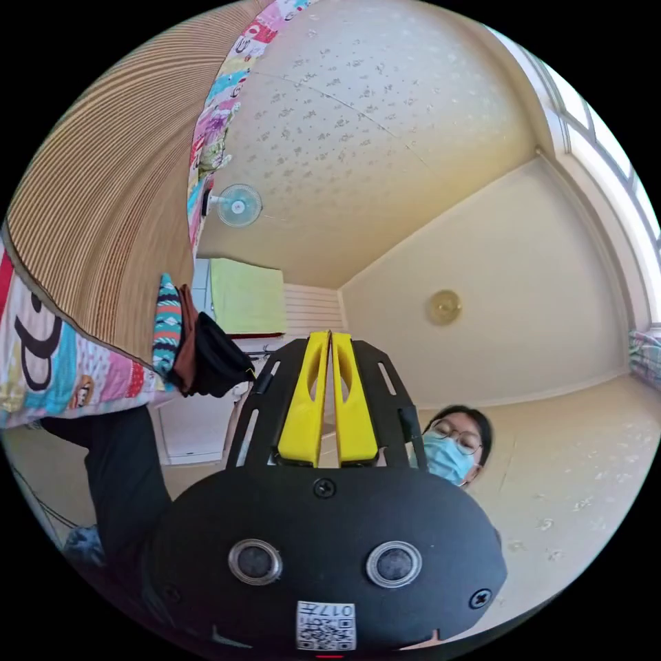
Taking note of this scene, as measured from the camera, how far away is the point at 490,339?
172.5 centimetres

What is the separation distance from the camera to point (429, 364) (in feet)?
7.759

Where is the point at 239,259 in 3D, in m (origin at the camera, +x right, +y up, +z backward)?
(-1.289, 1.089, -2.399)

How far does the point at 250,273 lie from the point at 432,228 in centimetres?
255.1

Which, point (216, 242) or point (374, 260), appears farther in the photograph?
point (374, 260)

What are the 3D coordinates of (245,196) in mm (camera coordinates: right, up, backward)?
(-741, 1198, -1295)

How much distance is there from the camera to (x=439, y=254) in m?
2.103

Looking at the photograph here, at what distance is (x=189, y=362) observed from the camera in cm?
71.2

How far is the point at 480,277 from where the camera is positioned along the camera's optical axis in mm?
1741

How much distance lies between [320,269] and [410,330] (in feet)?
5.599

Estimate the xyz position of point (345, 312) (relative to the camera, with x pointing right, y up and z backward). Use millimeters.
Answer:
(251, 477, -3752)

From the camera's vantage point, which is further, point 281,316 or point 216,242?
point 281,316

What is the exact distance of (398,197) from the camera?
1803 mm

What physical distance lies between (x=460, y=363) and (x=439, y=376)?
0.334m

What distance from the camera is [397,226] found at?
7.481 feet

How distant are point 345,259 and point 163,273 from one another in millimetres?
2645

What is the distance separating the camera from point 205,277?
209.9 centimetres

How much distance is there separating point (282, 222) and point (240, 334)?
147.0cm

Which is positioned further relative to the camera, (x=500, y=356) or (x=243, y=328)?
(x=243, y=328)

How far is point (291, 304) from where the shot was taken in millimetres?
3130

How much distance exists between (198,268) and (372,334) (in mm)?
2769
